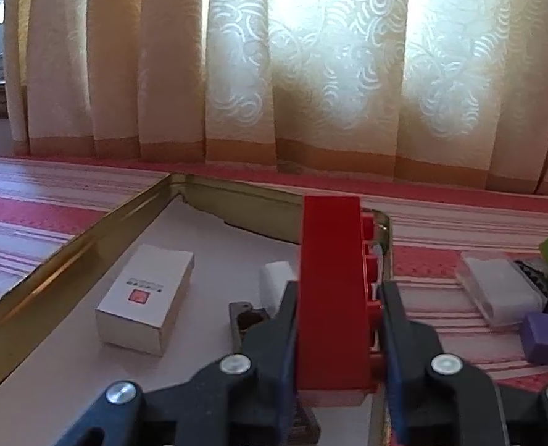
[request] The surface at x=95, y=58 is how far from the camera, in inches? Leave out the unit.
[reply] 16.1
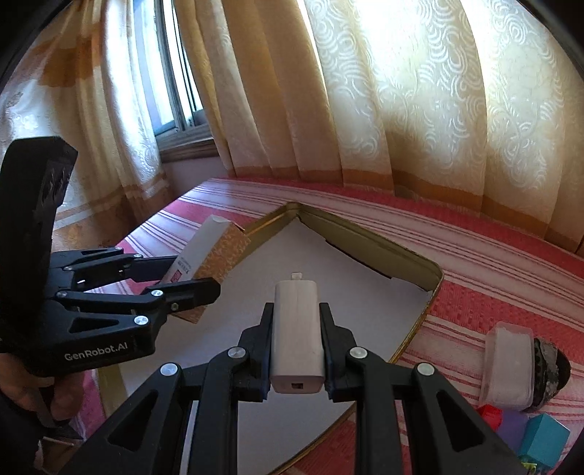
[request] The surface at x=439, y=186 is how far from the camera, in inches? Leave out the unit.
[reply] 11.6
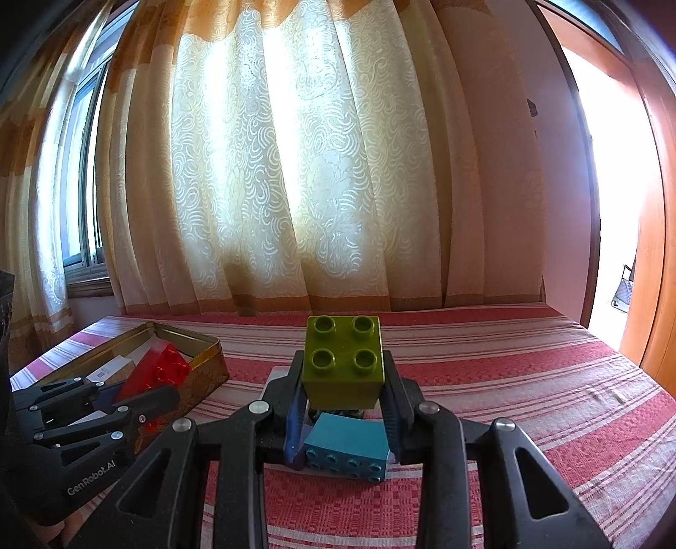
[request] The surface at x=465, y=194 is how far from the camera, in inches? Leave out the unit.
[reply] 15.5
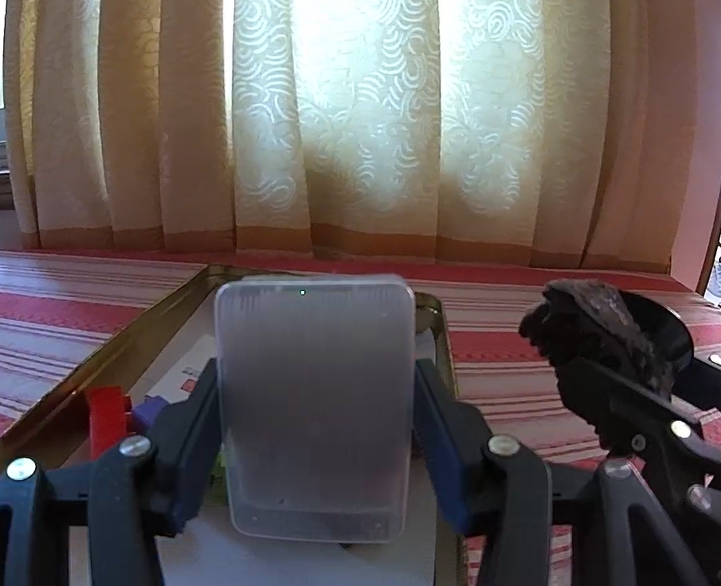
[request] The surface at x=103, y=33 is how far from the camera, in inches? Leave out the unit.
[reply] 12.3
